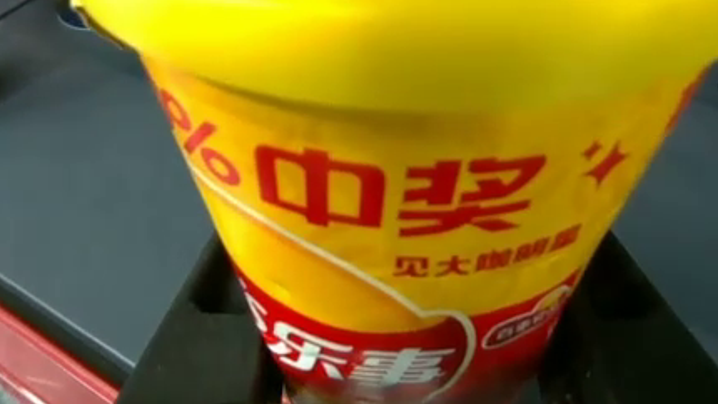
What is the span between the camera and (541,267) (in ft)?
0.203

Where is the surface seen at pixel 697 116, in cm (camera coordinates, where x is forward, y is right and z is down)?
(33.0, 20.5, -5.2)

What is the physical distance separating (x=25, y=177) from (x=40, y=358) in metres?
0.102

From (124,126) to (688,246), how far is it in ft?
1.010

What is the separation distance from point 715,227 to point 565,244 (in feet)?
0.887

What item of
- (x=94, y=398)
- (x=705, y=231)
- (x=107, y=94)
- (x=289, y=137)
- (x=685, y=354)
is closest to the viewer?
(x=289, y=137)

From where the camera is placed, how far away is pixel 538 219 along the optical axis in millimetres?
54

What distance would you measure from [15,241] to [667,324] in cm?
28.0

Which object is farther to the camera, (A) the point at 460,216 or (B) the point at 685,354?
(B) the point at 685,354

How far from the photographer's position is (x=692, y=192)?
293mm

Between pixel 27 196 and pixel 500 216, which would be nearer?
pixel 500 216

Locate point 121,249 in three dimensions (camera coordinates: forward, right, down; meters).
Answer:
(0.265, -0.113, 0.023)

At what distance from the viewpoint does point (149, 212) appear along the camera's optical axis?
0.913 feet

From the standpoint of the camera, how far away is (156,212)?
279 millimetres

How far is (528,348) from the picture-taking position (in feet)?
0.262

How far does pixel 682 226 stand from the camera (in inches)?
11.00

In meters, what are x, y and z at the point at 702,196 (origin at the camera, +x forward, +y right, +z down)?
(0.291, 0.182, -0.003)

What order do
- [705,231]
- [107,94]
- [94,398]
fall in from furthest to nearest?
[107,94] → [705,231] → [94,398]

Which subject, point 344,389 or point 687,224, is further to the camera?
point 687,224

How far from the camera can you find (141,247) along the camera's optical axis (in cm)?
26.5

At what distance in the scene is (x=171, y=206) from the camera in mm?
282

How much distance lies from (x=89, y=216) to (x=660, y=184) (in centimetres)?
29.8

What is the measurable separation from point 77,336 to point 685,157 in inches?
12.71
